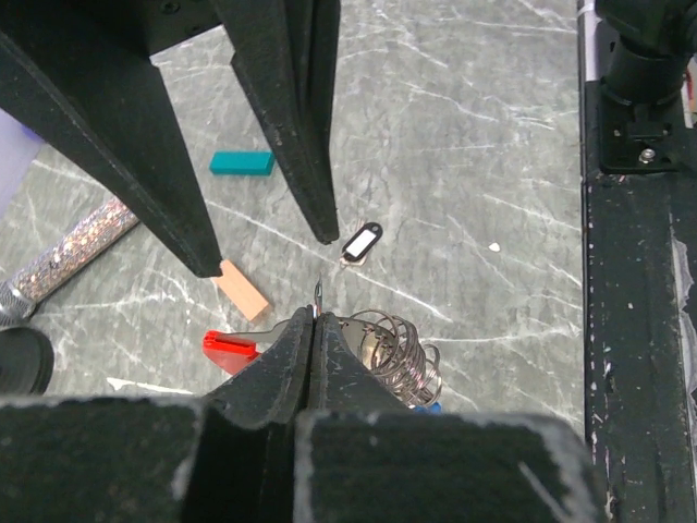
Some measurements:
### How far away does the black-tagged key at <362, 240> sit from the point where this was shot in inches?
18.3 inches

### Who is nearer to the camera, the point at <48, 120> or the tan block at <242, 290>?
The point at <48, 120>

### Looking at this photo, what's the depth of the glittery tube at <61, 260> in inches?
19.9 inches

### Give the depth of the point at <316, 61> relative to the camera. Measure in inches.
5.5 inches

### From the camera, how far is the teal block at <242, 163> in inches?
21.2 inches

